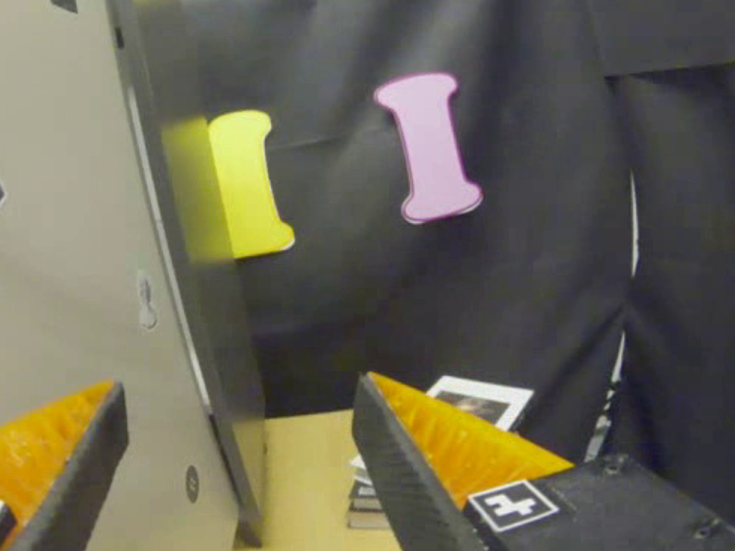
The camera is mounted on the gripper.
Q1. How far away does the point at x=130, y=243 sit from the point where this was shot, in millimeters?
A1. 311 millimeters.

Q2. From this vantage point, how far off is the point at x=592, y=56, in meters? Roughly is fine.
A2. 0.73 meters.

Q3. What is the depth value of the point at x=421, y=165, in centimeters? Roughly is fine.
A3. 77 centimeters.

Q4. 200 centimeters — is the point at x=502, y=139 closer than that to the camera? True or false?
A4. True.

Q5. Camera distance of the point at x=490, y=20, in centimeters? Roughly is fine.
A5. 71 centimeters.

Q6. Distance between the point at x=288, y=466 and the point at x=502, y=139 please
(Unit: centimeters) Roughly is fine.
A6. 69 centimeters.

